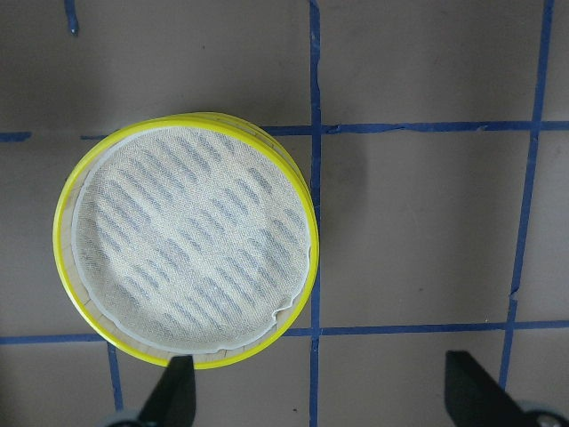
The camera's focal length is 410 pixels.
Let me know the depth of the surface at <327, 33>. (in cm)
41.5 cm
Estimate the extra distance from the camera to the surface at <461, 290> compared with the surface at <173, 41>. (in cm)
7.2 cm
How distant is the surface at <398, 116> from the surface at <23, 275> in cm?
45.7 cm
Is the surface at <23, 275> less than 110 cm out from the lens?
yep
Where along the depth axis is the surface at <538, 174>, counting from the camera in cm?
45.4 cm
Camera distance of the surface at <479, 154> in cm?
44.8 cm
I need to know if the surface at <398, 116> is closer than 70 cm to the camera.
yep
